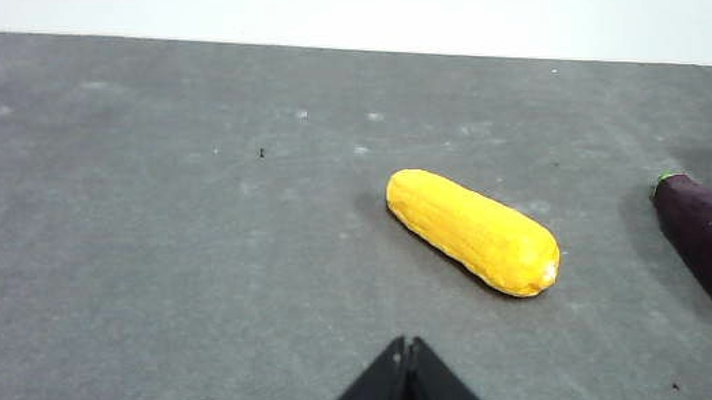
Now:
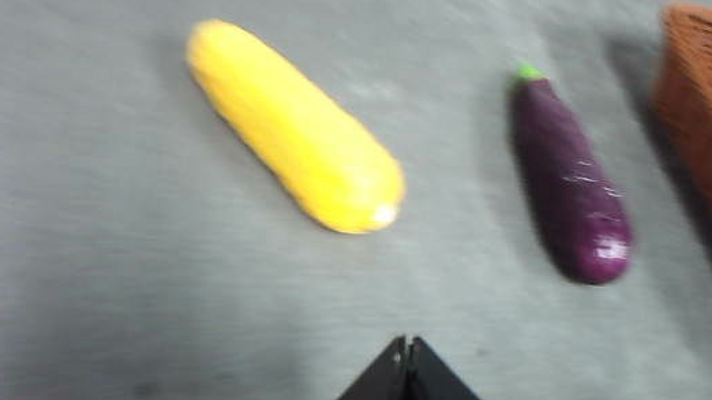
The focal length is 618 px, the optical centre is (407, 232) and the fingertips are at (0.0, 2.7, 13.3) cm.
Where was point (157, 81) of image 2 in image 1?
[363, 217]
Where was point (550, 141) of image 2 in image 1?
[699, 213]
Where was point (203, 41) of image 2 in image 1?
[395, 181]
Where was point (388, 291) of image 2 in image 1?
[571, 340]
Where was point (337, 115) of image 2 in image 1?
[501, 207]
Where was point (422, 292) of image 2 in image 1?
[604, 341]
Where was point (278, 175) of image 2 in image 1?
[460, 262]
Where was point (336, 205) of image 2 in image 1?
[508, 266]
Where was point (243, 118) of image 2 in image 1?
[428, 225]
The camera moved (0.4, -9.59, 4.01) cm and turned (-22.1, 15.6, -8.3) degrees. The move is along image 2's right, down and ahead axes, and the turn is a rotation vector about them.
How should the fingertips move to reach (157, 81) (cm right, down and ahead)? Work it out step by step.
In image 1: (363, 217)
Lens distortion: small
Without the rotation = (363, 217) rotated by (22.1, -15.6, 8.3) degrees = (194, -68)
Shift in y = -68 - 81 = -149 px
Pixels from centre = -68 - 232 = -300 px
Depth = (focal length × move down - pixels from centre × move ahead) / shift = (618 × (-9.59) - (-300) × 4.01) / (-149) = (-5926.62 - (-1203)) / (-149) = -4723.62 / (-149) = 31.7 cm
Right of the camera = (x - centre x) × depth / focal length = (157 - 407) × 31.7 / 618 = -12.8 cm
Down from the camera = (y - centre y) × depth / focal length = (81 - 232) × 31.7 / 618 = -7.7 cm
Offset = (right, down, depth) - fingertips = (-12.8, -7.7, 31.7) - (0.0, 2.7, 13.3) = (-12.8, -10.4, 18.4) cm
Would closing now pinch that exact spot? no
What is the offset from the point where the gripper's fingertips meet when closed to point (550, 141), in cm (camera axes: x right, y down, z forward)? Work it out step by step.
In image 1: (699, 213)
Lens distortion: small
Without the rotation = (699, 213) rotated by (22.1, -15.6, 8.3) degrees = (542, 3)
Shift in y = 3 - 141 = -138 px
Pixels from centre = 3 - 232 = -229 px
Depth = (focal length × move down - pixels from centre × move ahead) / shift = (618 × (-9.59) - (-229) × 4.01) / (-138) = (-5926.62 - (-918.29)) / (-138) = -5008.33 / (-138) = 36.3 cm
Right of the camera = (x - centre x) × depth / focal length = (550 - 407) × 36.3 / 618 = 8.4 cm
Down from the camera = (y - centre y) × depth / focal length = (141 - 232) × 36.3 / 618 = -5.3 cm
Offset = (right, down, depth) - fingertips = (8.4, -5.3, 36.3) - (0.0, 2.7, 13.3) = (8.4, -8.0, 23.0) cm
Would closing now pinch that exact spot? no
